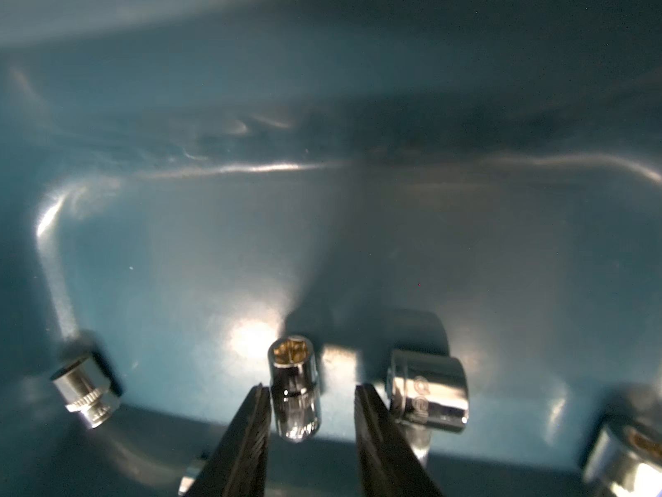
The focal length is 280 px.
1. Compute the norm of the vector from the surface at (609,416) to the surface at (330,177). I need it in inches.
4.5
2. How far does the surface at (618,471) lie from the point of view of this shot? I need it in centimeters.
8.7
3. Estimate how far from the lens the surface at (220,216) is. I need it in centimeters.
9.1
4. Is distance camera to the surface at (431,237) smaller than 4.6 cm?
no
